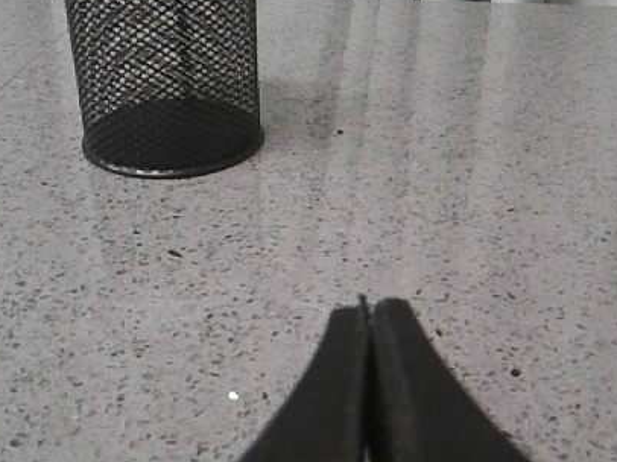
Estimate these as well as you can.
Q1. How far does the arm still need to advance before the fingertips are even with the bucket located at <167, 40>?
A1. about 191 mm

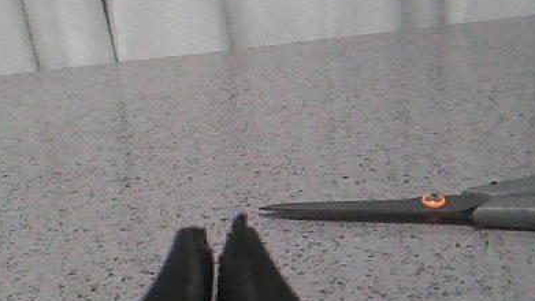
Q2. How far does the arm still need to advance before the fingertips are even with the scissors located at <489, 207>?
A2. about 163 mm

